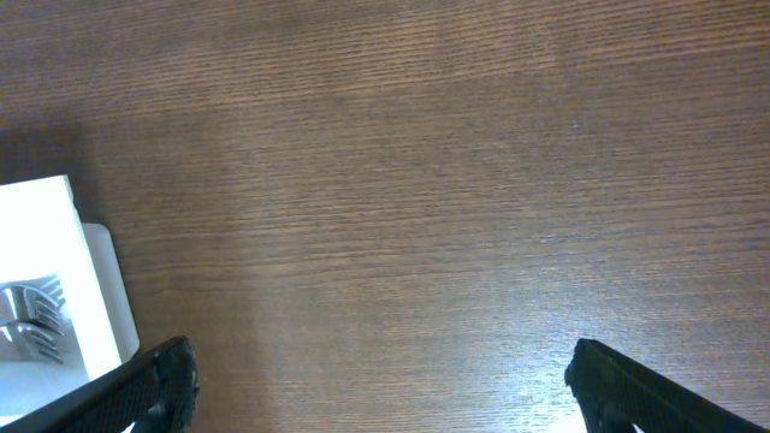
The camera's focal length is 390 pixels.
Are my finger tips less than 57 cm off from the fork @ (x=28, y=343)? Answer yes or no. yes
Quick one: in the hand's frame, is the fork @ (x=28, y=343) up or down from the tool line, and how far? down: 9.6 cm
